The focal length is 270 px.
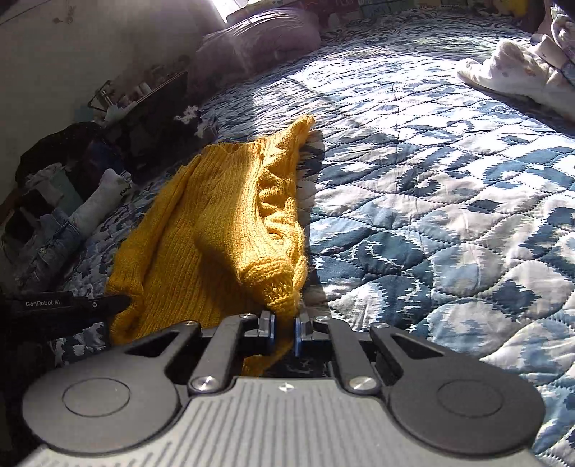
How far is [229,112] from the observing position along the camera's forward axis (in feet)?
2.334

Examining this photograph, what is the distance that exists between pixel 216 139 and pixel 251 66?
78.1 centimetres

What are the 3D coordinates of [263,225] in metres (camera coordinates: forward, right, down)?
(0.180, -0.014, -0.012)

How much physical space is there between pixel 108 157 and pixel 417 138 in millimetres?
1484

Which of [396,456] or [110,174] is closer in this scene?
[396,456]

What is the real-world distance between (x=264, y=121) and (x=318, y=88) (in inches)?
6.77

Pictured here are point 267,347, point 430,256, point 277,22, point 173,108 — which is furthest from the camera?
point 173,108

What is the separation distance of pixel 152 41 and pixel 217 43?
1.099 meters

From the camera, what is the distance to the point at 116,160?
1263 mm

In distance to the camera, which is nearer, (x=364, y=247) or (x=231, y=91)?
(x=364, y=247)

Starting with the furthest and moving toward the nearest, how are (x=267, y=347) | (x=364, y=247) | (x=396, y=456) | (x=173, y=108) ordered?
(x=173, y=108)
(x=364, y=247)
(x=267, y=347)
(x=396, y=456)

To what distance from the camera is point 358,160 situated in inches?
11.47

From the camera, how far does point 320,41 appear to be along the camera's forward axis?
3.334ft

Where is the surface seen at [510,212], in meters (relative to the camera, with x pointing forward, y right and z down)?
(0.161, 0.188, -0.025)

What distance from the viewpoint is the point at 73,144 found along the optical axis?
102.0 centimetres

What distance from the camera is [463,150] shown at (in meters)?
0.231

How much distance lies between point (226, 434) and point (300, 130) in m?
0.354

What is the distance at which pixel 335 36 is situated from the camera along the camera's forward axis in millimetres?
1146

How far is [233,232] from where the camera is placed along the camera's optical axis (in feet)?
0.596

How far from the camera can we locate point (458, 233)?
0.176 meters

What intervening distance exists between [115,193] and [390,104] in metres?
0.623

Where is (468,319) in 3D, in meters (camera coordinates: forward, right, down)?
(0.135, 0.117, 0.049)

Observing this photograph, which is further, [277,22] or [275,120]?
[277,22]
